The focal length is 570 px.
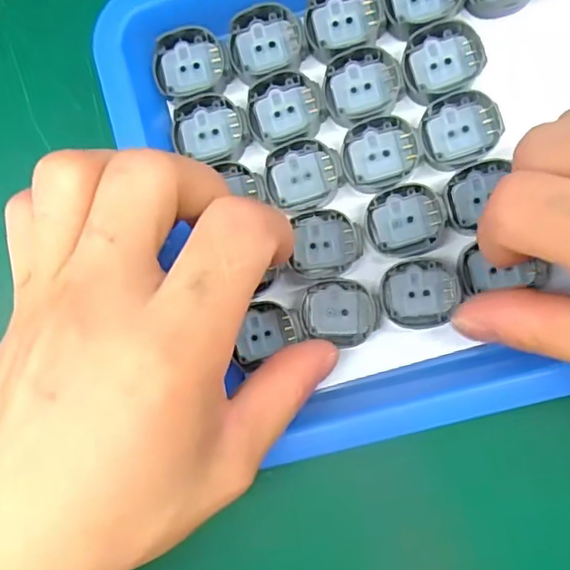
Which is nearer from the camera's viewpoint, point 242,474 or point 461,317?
point 242,474

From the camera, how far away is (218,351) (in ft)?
0.47

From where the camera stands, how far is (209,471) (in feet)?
0.50

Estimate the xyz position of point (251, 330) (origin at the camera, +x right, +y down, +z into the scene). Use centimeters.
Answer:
(-1.2, 1.7, 21.3)

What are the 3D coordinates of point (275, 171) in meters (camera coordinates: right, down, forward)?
(-0.004, -0.042, 0.213)

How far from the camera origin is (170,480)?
14.4 centimetres

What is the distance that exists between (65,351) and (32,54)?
0.16 meters

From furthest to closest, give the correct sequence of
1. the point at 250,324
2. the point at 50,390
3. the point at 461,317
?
1. the point at 250,324
2. the point at 461,317
3. the point at 50,390

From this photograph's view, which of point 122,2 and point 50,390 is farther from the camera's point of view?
point 122,2

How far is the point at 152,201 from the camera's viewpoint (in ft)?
0.49

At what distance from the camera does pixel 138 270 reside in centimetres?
14.6

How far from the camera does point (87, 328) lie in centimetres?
13.9

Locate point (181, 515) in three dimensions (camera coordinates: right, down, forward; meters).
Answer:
(-0.028, 0.062, 0.153)

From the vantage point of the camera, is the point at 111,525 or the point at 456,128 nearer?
the point at 111,525

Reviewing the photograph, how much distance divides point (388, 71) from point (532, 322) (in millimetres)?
104

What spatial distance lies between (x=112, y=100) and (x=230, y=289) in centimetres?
10.2

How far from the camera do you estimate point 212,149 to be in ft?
0.70

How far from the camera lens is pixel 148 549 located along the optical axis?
0.497ft

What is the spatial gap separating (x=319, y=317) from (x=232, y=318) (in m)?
0.07

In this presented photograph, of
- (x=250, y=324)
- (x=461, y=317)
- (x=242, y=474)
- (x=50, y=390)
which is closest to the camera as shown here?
(x=50, y=390)

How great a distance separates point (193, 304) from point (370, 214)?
0.10 meters

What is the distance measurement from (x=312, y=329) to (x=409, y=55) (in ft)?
0.35

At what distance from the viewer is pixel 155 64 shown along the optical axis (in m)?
0.22
